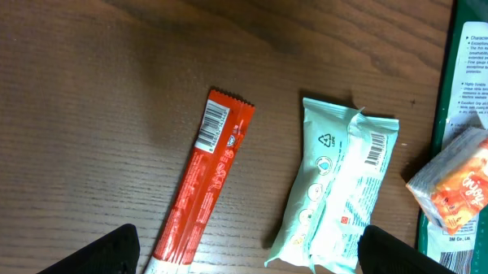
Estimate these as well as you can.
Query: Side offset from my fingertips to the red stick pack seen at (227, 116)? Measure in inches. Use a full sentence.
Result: To be in line with the red stick pack seen at (227, 116), the fingertips should slide 0.5 in left.
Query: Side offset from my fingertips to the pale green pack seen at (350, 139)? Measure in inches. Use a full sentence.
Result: To be in line with the pale green pack seen at (350, 139), the fingertips should slide 2.9 in right.
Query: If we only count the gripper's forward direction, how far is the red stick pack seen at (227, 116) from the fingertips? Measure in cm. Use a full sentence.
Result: Counting only the direction the gripper points, the red stick pack seen at (227, 116) is ahead of the jaw tips by 10.0 cm.
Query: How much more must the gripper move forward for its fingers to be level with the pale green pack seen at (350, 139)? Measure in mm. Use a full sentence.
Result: The approach depth from the fingertips to the pale green pack seen at (350, 139) is about 97 mm.
